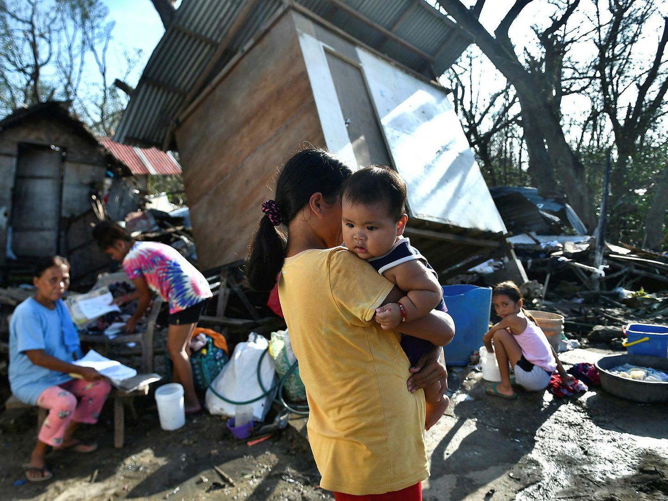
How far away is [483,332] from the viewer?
17.1 ft

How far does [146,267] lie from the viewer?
4545 mm

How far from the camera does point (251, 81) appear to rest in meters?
6.04

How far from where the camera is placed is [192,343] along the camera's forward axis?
4890mm

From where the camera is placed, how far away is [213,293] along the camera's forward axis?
6.34 meters

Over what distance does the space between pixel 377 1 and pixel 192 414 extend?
6260 millimetres

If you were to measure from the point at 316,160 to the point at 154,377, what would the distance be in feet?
12.3

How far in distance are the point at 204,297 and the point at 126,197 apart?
8.44 m

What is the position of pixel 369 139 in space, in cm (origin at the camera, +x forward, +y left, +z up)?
(575, -46, 144)

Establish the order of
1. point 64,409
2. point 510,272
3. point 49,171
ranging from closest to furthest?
1. point 64,409
2. point 510,272
3. point 49,171

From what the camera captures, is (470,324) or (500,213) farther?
(500,213)

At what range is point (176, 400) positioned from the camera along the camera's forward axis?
424 cm

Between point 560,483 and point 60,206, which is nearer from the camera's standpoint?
point 560,483

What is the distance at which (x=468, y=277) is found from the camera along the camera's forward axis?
8457mm

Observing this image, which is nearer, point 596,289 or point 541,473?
point 541,473

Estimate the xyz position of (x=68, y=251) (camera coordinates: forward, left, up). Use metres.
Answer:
(9.96, 6.04, -0.03)

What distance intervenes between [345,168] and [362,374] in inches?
26.5

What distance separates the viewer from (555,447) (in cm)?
337

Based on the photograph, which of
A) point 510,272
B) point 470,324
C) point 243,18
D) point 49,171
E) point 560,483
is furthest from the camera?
point 49,171

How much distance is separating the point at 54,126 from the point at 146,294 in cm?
779

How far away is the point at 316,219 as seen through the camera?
56.8 inches

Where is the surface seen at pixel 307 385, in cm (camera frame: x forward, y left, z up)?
(143, 9, -44)

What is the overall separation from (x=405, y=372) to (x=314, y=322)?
1.03 ft
